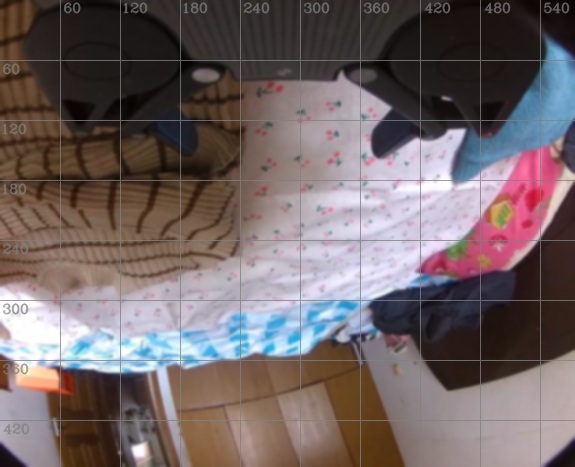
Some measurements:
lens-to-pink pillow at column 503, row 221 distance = 0.43 meters.
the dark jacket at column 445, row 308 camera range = 0.62 meters.
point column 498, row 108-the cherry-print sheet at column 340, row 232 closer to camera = Point column 498, row 108.
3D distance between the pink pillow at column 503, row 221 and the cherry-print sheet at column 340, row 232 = 0.38 meters.
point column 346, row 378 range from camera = 2.00 meters.
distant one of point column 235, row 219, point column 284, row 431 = Point column 284, row 431.
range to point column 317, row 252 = 0.39 meters.
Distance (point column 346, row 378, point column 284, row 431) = 0.72 meters.
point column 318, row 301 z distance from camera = 0.61 meters.
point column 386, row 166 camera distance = 0.27 meters.
